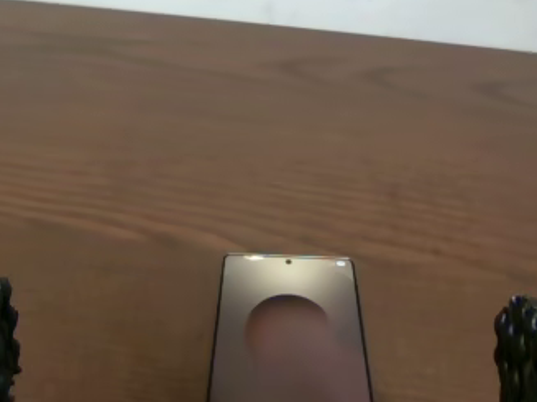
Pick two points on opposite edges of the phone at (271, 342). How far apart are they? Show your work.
Actual size ≈ 7.7 cm
Edges: (214, 342), (363, 342)
Apparent size = 363 − 214 = 149 px
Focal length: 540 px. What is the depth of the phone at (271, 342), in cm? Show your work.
Depth = focal length × actual size ÷ apparent size = 540 × 7.7 ÷ 149 = 27.9 cm
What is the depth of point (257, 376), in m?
0.258
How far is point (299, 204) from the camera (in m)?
0.365
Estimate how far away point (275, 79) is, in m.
0.510
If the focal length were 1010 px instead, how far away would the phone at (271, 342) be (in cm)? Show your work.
Depth = focal length × actual size ÷ apparent size = 1010 × 7.7 ÷ 149 = 52.2 cm
